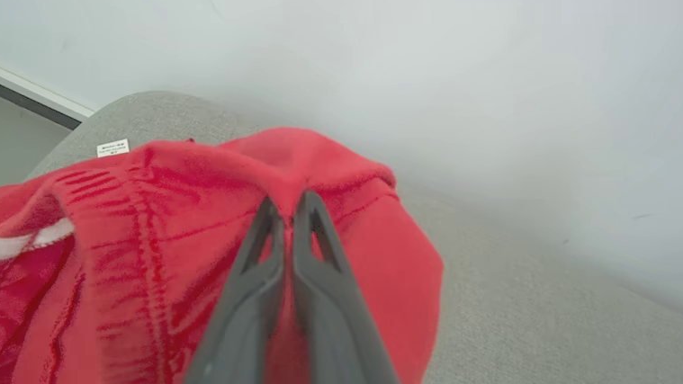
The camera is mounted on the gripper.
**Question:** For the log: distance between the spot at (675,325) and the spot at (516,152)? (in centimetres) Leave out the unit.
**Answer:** 24.0

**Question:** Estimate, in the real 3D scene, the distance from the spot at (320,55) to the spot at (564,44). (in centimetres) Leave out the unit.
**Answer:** 23.9

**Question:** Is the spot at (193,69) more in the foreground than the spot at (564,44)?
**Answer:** no

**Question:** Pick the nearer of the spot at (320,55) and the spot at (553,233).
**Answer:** spot at (320,55)

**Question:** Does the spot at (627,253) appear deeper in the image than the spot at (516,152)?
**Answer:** yes

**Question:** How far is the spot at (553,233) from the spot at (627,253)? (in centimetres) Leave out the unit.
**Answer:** 10.2

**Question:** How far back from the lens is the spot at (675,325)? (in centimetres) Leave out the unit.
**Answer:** 48.7

